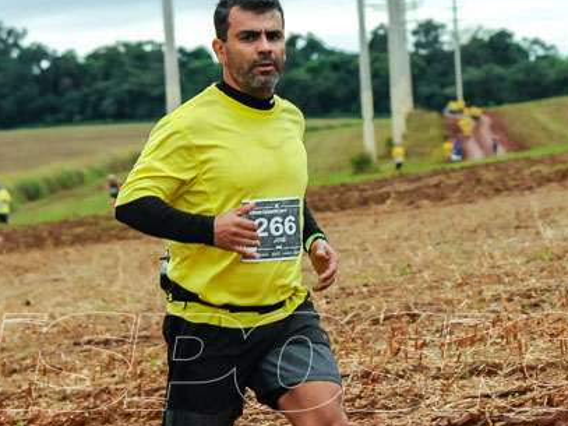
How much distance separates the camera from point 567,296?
10.7 metres

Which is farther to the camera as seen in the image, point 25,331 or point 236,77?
point 25,331

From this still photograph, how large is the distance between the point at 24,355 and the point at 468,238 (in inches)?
279

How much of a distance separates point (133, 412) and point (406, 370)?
70.3 inches

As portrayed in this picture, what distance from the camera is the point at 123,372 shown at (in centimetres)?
1018

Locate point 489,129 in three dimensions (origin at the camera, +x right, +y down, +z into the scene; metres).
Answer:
(10.98, -4.46, 76.57)

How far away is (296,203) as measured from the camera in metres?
5.46

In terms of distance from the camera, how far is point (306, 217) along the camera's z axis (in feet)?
18.6

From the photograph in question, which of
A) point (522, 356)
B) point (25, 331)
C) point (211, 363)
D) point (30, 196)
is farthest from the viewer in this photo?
point (30, 196)

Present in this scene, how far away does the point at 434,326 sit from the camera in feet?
33.1

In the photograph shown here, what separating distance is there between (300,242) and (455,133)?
66.1 meters

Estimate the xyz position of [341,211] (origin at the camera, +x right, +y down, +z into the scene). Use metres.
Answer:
(1.26, -0.03, 31.40)

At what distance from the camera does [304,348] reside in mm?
5346

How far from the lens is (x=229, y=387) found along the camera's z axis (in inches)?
209

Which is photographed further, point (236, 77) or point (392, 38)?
point (392, 38)

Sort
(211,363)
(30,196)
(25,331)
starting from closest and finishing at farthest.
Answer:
(211,363) → (25,331) → (30,196)

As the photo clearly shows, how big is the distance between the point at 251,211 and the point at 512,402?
10.5 ft

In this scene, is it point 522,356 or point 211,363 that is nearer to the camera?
point 211,363

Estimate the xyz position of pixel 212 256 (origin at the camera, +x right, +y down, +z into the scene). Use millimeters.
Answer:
(-269, 163, 5327)

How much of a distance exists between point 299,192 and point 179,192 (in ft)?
1.55

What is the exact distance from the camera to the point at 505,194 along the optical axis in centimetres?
3018

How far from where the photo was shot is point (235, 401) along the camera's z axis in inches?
211

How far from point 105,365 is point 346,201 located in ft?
78.3
